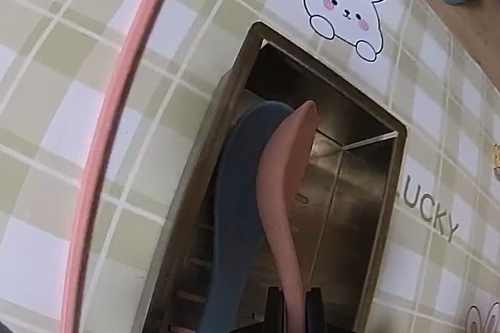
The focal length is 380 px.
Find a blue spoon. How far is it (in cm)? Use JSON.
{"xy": [239, 234], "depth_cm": 14.5}
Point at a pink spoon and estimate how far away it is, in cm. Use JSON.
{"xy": [283, 162], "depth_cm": 13.0}
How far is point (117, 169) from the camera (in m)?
0.14
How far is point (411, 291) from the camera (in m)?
0.24
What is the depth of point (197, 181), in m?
0.12
